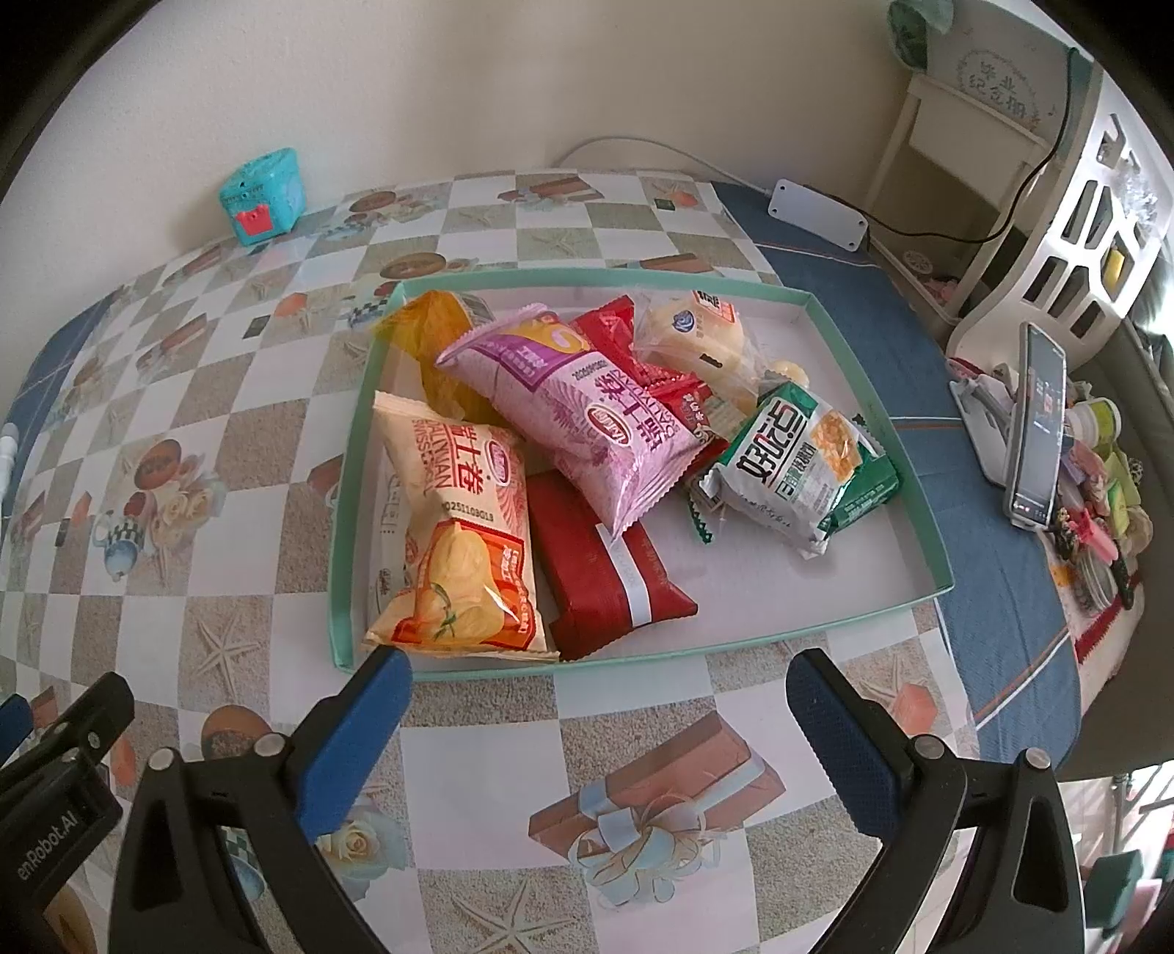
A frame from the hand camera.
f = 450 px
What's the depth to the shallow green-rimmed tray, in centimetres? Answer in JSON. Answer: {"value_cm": 20.0}
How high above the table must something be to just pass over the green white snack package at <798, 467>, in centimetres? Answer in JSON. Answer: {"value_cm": 5.8}
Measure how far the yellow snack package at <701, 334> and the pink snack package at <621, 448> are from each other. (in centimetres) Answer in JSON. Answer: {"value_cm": 9.1}
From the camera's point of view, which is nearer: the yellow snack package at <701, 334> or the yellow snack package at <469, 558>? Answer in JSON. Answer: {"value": "yellow snack package at <469, 558>"}
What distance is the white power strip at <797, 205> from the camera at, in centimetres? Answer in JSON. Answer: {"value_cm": 38.8}
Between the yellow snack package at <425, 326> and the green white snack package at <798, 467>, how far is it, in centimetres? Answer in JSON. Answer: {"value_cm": 18.9}
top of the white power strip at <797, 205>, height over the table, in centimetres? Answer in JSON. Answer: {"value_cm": 4.2}
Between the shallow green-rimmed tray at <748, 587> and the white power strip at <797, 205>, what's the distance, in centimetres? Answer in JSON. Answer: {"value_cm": 46.2}
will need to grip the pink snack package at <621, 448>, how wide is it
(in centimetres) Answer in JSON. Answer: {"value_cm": 4.2}
